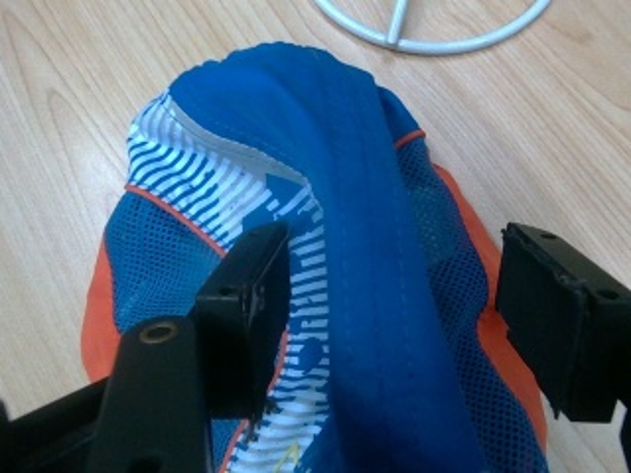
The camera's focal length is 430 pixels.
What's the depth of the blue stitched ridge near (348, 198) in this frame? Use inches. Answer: 4.1
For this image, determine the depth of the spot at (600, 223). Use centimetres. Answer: 17.8
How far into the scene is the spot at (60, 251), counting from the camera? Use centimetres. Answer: 19.7
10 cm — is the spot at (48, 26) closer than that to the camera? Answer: No
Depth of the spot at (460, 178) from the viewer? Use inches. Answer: 7.4
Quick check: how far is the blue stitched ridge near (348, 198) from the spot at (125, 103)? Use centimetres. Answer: 15.2
